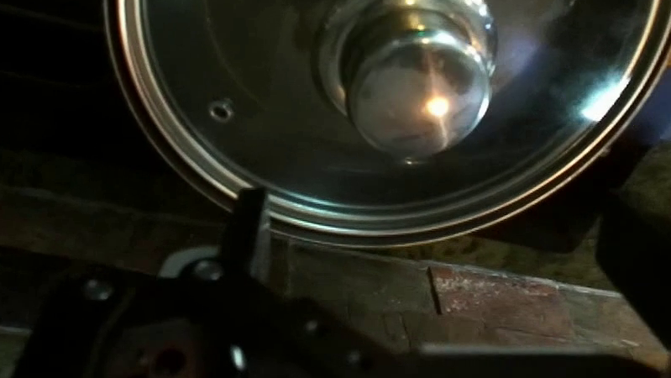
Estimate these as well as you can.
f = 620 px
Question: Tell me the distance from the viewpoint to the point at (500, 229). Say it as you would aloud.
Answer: Forty centimetres.

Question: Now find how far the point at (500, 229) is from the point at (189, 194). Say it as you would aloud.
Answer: Twenty centimetres.

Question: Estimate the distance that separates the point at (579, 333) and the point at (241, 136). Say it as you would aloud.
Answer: Twenty-nine centimetres.

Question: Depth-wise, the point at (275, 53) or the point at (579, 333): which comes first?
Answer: The point at (275, 53).

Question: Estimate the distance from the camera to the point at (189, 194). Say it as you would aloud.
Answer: Thirty-eight centimetres.

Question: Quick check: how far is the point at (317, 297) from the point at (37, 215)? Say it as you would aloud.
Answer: Seventeen centimetres.

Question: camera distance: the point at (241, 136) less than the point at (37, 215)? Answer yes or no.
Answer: Yes.

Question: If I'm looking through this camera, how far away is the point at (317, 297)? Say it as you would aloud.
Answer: Thirty-seven centimetres.

